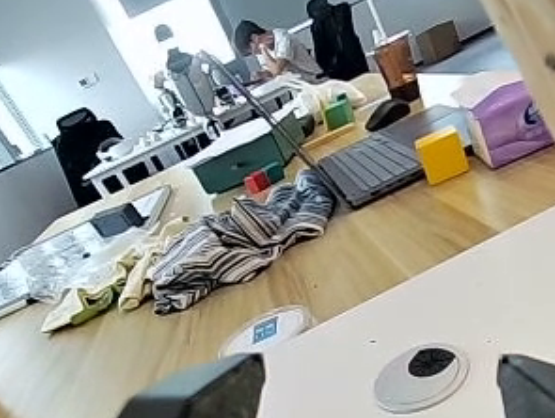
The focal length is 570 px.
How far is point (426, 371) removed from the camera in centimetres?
31.3

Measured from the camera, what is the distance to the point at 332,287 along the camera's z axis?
0.526 m

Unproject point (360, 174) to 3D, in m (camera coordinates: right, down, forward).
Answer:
(0.113, -0.047, 0.789)

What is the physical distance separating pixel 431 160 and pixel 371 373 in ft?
1.270

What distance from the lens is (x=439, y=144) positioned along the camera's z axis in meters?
0.666

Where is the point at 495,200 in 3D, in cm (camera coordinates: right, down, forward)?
(21.1, -1.0, 53.8)

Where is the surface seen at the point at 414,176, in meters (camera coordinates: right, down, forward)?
(0.171, -0.041, 0.711)

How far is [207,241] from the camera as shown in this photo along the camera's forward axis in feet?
2.287

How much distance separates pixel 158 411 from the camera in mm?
71

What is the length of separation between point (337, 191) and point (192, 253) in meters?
0.210

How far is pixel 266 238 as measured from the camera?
697mm

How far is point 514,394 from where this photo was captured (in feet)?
0.272

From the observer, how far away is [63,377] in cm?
61.5

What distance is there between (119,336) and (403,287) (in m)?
0.375

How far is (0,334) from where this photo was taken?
35.17 inches

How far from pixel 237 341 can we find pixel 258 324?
2.5 cm
